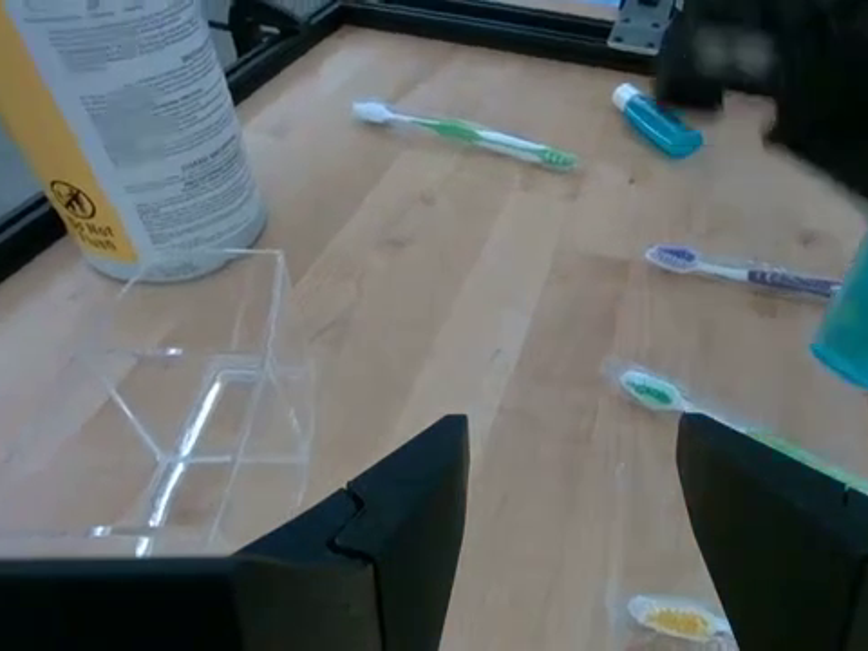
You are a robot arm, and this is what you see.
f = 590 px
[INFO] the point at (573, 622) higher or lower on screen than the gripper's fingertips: Lower.
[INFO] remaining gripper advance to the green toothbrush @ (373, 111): 41 centimetres.
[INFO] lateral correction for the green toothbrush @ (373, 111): Left.
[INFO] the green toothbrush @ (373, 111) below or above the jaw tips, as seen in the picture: Above.
